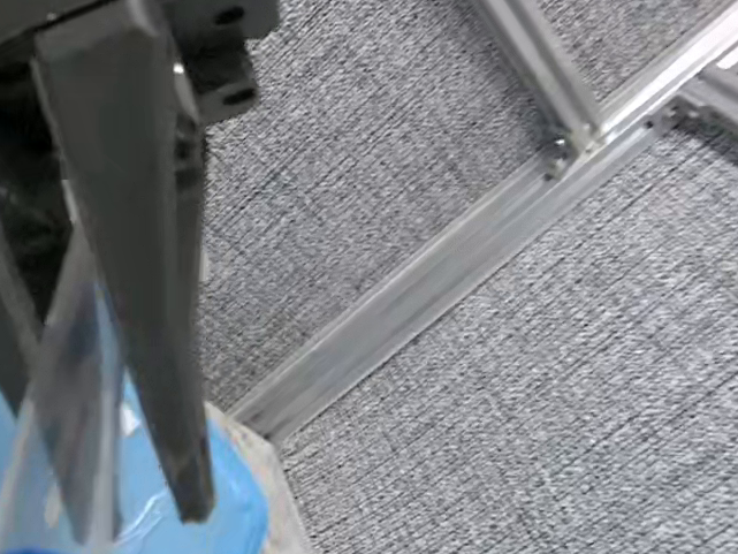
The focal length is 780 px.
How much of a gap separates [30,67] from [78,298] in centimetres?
3.8

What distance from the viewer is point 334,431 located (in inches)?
31.18

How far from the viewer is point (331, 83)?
63.8cm

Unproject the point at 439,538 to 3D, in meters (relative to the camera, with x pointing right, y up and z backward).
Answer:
(0.045, -0.199, -0.699)

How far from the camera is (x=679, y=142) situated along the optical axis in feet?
2.464

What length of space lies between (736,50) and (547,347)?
279 millimetres

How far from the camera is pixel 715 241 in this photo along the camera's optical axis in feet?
2.303

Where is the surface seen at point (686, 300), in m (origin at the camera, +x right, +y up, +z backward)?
(0.225, -0.012, -0.693)

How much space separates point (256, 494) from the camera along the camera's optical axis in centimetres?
60.0

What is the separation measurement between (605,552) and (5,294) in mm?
584

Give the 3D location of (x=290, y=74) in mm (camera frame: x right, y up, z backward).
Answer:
(-66, 152, -617)

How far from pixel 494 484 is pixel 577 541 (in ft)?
0.237

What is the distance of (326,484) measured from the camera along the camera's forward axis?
0.771 m

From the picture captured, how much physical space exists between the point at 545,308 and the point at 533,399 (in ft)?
0.252

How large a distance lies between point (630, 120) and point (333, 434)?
1.228 feet

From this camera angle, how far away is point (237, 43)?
0.158 meters

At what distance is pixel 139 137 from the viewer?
115 mm

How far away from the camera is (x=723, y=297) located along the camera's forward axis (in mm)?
682
